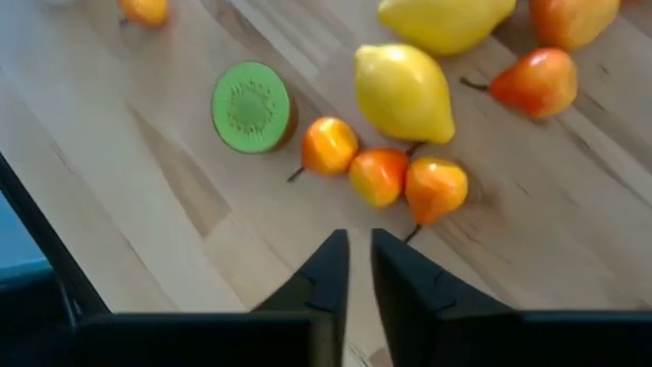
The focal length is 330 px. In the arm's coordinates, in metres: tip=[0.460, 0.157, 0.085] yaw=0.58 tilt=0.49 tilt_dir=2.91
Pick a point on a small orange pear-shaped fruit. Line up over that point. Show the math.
Small orange pear-shaped fruit: at (435, 177)
Going straight down, the gripper lands at: (403, 214)
Offset right in the picture ≈ 0.019 m
Offset up in the picture ≈ 0.021 m
Picture right, in the arm's axes = (cos(yaw), sin(yaw)) = (cos(0.58), sin(0.58)) = (0.836, 0.548)
Picture up, in the arm's axes = (-sin(yaw), cos(yaw)) = (-0.548, 0.836)
Move = offset right · picture right + offset up · picture up = 0.019 · (0.836, 0.548) + 0.021 · (-0.548, 0.836) = (0.004, 0.028) m
New position = tip + move = (0.460, 0.157) + (0.004, 0.028) = (0.464, 0.185) m
Distance to move = √(0.004² + 0.028²) = 0.028 m
Lined up to begin with (within 0.02 m)? 0.028 ≥ 0.02, so no
